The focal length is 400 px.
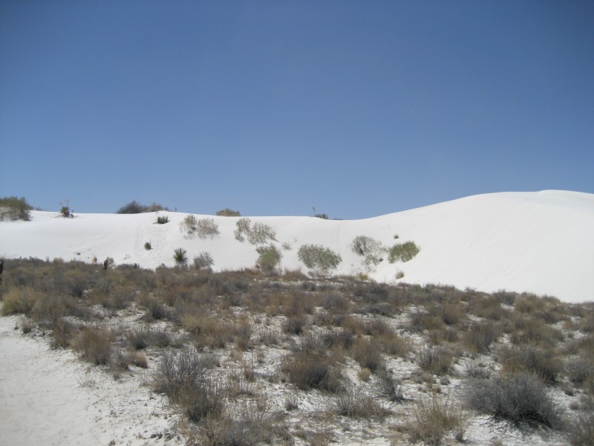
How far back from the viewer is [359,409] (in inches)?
216

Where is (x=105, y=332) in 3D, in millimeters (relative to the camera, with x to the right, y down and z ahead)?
(-4047, 2309, 8398)

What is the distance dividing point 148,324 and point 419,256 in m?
24.7

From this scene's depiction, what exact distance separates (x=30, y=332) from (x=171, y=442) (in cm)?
617

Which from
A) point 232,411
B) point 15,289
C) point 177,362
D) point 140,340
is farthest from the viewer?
point 15,289

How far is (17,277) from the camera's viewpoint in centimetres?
1451

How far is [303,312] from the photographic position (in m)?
11.7

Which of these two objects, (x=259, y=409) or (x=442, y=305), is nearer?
(x=259, y=409)

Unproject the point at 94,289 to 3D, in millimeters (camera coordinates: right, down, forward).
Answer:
(-7061, 2319, 13898)

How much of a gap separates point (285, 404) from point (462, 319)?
7.86 meters

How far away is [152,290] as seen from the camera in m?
14.7

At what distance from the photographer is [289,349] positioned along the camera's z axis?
26.9 feet

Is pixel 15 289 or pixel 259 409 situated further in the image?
pixel 15 289

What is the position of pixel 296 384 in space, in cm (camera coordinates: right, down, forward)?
(-1, 261, 644)

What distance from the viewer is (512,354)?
7.66 m

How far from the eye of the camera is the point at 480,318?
1249cm

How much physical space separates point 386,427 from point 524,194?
109 ft

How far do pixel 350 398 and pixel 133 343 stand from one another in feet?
15.2

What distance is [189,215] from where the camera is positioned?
36.6m

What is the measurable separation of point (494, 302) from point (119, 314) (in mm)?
12711

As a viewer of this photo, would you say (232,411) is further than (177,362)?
No

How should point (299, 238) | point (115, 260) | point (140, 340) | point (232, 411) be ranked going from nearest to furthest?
point (232, 411)
point (140, 340)
point (115, 260)
point (299, 238)

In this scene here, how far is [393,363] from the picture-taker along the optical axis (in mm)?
7863
